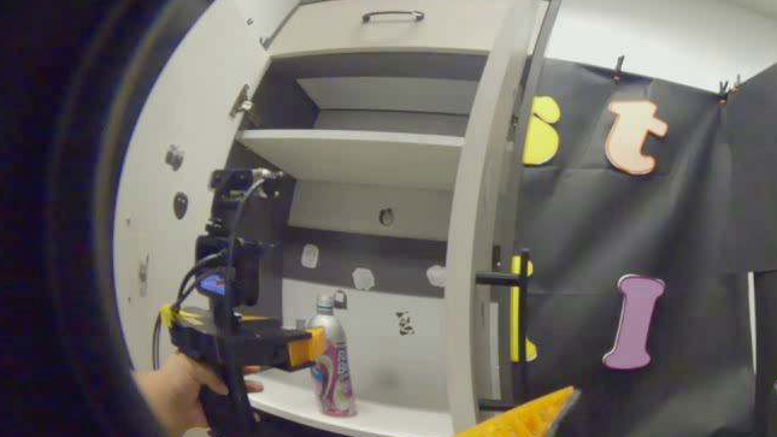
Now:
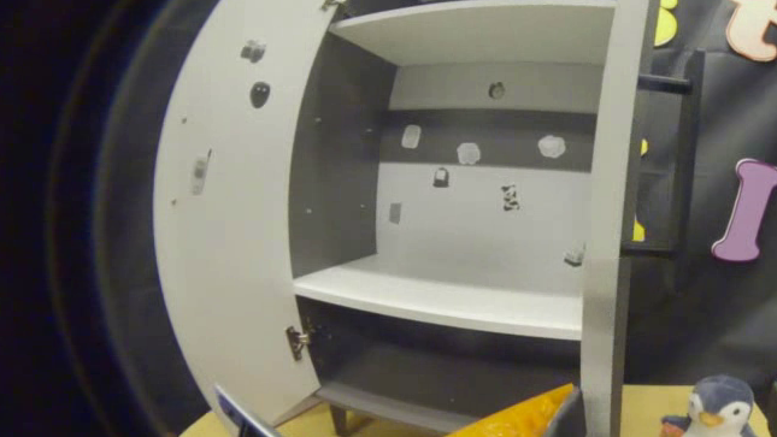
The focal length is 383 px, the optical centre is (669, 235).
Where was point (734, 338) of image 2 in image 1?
[639, 436]
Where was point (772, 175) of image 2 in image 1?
[655, 287]
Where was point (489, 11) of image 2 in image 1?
[376, 145]
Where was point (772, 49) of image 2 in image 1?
[650, 161]
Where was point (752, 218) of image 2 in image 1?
[639, 329]
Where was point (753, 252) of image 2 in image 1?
[644, 359]
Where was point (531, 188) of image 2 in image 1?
[423, 315]
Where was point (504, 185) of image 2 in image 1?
[398, 311]
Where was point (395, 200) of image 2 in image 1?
[299, 316]
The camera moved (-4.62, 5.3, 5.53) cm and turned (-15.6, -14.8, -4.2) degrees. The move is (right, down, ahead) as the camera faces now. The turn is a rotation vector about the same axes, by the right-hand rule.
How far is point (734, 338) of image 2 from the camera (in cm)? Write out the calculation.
Same point in image 1: (639, 436)
Lens distortion: too large to triangulate
Depth by eye: about 101.9 cm
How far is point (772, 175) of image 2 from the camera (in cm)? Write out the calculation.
Same point in image 1: (655, 287)
Lens distortion: too large to triangulate
Depth by eye: about 96.1 cm
